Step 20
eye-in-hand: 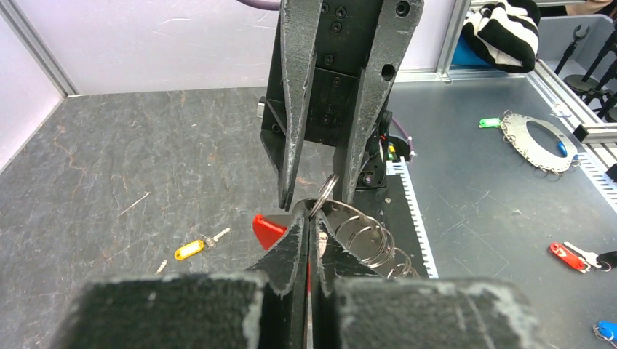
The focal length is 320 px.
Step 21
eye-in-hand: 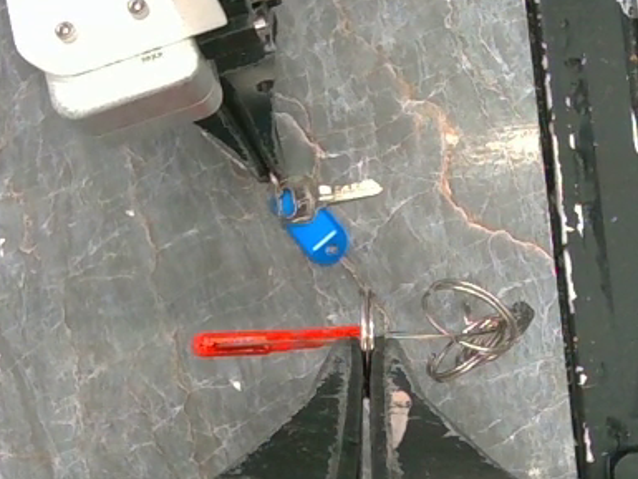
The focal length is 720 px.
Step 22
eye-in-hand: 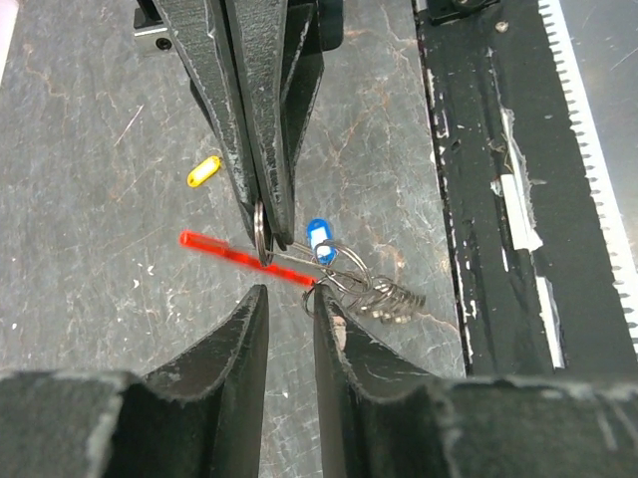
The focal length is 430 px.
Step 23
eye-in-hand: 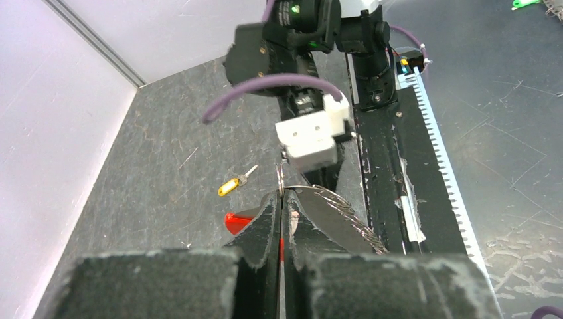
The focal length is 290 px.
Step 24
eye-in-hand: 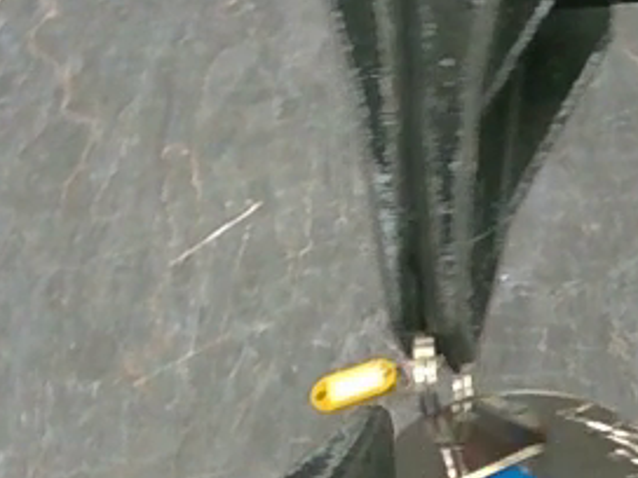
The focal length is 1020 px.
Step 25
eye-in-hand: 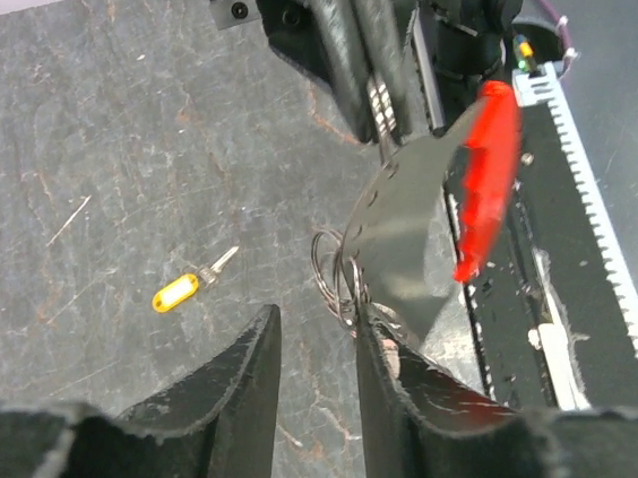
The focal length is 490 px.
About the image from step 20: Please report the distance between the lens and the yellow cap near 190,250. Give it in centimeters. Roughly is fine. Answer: It's roughly 51 centimetres from the lens.
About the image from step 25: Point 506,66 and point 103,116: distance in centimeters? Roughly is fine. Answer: Approximately 46 centimetres.
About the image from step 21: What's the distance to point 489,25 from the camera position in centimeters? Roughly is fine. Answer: Estimated at 35 centimetres.
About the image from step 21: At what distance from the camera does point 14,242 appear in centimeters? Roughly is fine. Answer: Maybe 39 centimetres.
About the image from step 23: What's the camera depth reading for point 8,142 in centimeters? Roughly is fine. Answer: About 64 centimetres from the camera.
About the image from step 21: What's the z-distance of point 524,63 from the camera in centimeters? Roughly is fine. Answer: I'd say 35 centimetres.
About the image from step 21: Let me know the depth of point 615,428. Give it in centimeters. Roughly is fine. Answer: Estimated at 31 centimetres.
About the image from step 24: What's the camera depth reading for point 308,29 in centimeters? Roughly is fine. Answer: About 79 centimetres.
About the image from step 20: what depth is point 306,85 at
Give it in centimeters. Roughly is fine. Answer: 16 centimetres or so.
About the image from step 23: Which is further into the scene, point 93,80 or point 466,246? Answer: Point 93,80 is deeper.
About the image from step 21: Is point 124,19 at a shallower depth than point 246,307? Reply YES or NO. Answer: YES
